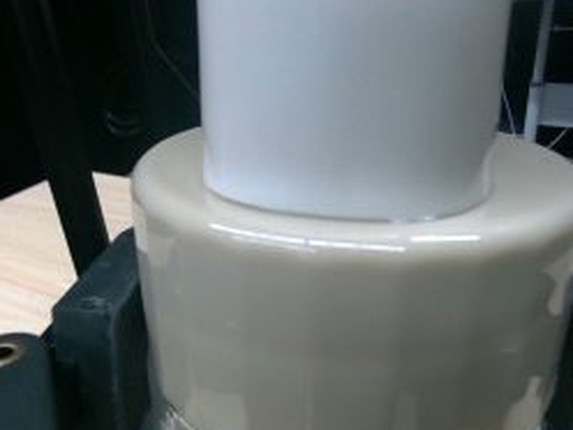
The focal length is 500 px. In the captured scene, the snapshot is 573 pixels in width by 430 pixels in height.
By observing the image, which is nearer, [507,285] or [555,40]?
[507,285]

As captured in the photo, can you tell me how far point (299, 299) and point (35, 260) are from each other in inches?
16.73

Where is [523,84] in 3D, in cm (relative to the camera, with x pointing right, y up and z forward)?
(80.1, 44.1, 169.6)

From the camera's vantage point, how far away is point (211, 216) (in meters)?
0.056

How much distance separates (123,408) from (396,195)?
4.9cm

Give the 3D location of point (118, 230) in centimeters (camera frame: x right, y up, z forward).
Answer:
(-15.2, -1.4, 45.7)

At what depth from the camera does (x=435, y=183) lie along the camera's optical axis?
5.5 centimetres

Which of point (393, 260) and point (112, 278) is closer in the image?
point (393, 260)

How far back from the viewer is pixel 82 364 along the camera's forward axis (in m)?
0.070

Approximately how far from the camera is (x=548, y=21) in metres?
1.539

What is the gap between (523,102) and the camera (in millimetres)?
1723

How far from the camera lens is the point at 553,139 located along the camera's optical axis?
176.8 cm

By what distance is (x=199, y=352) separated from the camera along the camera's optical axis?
62 mm

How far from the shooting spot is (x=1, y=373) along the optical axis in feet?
0.199

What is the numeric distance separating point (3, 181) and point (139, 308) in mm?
1197

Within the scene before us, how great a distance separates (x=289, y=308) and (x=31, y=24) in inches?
9.25

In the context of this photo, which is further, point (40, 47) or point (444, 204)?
point (40, 47)

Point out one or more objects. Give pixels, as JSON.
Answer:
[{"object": "beige band", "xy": [363, 324]}]
